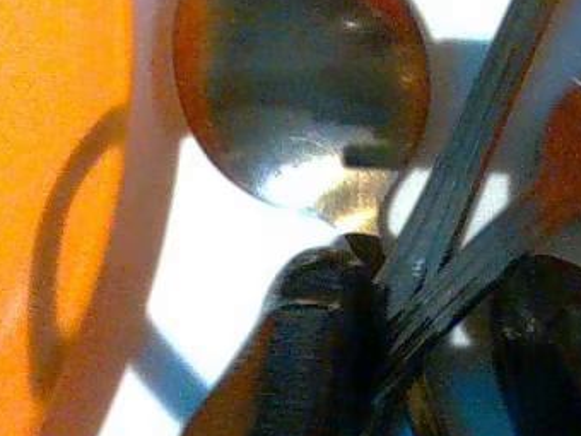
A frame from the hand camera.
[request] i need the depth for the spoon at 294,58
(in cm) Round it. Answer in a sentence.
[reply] The camera is 11 cm from the spoon at 294,58.
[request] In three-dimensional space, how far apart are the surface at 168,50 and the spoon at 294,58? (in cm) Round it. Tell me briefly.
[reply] Roughly 2 cm.
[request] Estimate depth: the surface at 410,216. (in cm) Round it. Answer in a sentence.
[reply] The camera is 10 cm from the surface at 410,216.
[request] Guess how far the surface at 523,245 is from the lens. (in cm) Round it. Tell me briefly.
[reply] 10 cm from the camera.
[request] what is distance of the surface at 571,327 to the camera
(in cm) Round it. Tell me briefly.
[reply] 7 cm, roughly.
